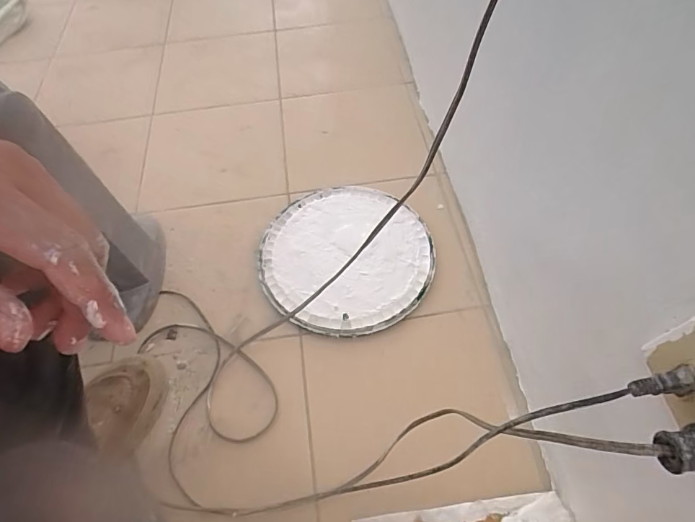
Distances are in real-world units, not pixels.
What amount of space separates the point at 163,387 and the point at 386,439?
33.2 cm

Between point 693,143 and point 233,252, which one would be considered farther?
point 233,252

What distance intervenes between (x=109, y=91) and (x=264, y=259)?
3.155 ft

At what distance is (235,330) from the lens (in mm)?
696

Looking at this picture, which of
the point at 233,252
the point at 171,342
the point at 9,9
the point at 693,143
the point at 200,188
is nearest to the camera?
the point at 693,143

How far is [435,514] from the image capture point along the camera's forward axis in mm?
533

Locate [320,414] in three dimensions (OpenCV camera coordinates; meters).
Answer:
(-0.040, 0.228, 0.623)

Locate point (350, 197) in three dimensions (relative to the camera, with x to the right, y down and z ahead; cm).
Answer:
(0.6, -12.5, 82.4)

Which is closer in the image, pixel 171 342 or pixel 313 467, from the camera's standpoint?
pixel 313 467

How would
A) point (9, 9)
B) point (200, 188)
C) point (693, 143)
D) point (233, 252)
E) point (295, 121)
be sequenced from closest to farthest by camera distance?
point (693, 143) < point (233, 252) < point (200, 188) < point (295, 121) < point (9, 9)

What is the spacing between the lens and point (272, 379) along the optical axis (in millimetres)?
648

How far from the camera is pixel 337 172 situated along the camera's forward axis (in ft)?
3.355

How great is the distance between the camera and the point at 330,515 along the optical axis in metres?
0.538

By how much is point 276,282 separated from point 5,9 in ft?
4.993

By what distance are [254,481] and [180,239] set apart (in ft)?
1.508

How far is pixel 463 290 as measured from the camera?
71.1 cm

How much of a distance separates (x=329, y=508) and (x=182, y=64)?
4.062 ft

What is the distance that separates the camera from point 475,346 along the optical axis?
66.0 cm

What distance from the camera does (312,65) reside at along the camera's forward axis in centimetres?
112.8

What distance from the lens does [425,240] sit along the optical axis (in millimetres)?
742

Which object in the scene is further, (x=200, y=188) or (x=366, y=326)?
(x=200, y=188)

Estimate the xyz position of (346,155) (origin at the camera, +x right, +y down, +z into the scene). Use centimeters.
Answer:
(-0.3, -24.9, 98.8)

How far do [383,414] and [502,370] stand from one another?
0.191 meters
